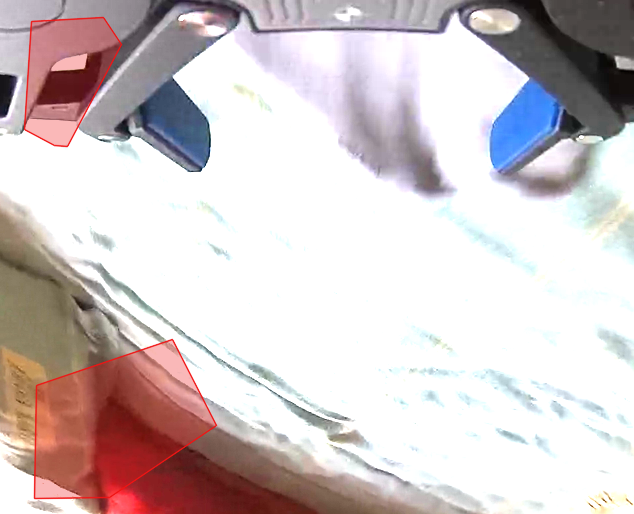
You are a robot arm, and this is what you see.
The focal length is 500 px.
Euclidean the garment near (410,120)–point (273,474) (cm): 42.1
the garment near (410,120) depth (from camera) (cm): 18.4
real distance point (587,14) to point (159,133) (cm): 9.8
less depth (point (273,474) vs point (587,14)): point (587,14)
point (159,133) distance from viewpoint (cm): 11.7
